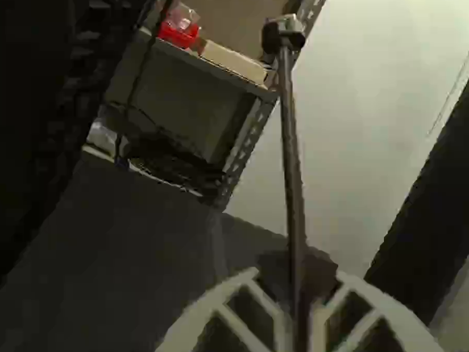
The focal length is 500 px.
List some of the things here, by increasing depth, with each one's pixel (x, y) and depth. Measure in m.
1. red plastic object: [180, 27], 1.322 m
2. small white box: [231, 61], 1.342 m

